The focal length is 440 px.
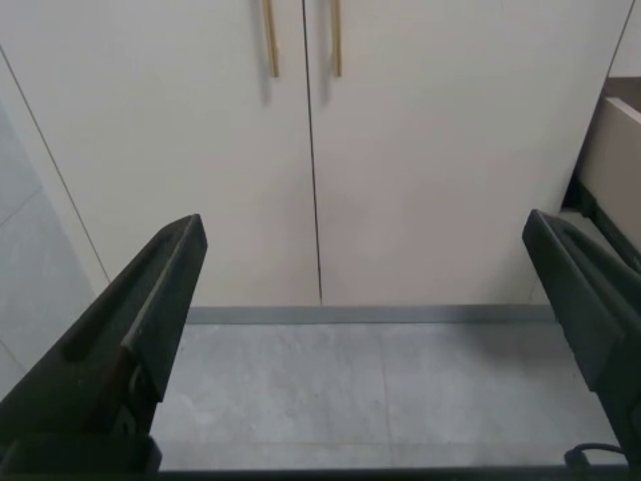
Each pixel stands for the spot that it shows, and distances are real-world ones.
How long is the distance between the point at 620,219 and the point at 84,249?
845 millimetres

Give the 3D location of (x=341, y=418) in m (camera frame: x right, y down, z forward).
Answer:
(0.037, 0.330, 0.800)

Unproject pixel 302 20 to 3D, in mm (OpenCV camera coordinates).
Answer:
(-23, -270, 535)

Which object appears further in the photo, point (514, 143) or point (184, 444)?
point (184, 444)

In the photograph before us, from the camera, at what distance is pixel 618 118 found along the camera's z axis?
57.9 centimetres

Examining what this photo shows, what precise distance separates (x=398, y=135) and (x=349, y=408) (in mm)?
507

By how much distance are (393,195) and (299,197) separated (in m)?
0.150

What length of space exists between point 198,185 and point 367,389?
497 mm

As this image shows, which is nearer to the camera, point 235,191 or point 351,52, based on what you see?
point 351,52

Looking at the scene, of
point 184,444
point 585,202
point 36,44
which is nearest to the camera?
point 36,44

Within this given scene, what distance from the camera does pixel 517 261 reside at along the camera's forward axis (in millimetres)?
781

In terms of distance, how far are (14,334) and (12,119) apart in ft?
0.997

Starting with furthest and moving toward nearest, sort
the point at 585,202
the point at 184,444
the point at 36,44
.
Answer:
the point at 184,444 > the point at 585,202 > the point at 36,44

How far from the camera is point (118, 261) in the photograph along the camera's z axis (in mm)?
787

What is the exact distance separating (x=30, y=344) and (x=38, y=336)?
21mm

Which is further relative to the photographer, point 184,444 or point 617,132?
point 184,444

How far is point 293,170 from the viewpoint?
66.9cm

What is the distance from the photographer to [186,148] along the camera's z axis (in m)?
0.647

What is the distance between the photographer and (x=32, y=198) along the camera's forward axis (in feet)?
2.184

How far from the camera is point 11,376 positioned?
617 millimetres

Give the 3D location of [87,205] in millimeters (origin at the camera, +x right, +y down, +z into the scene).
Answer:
(-376, -57, 709)

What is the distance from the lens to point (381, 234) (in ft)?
2.449

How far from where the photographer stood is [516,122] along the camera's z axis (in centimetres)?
61.5
